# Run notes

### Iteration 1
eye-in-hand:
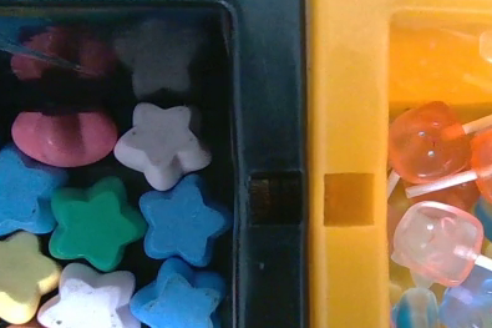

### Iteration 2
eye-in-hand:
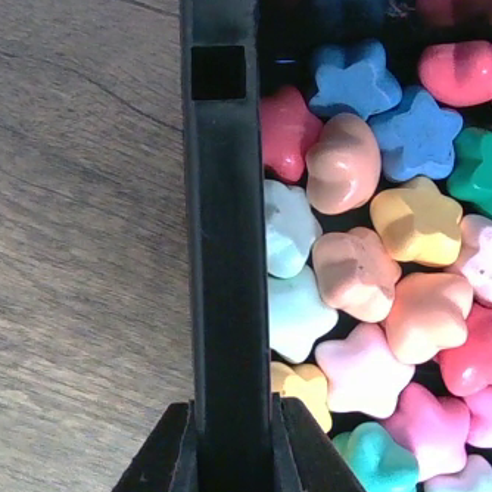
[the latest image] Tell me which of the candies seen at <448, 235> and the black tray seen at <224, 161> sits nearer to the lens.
The black tray.
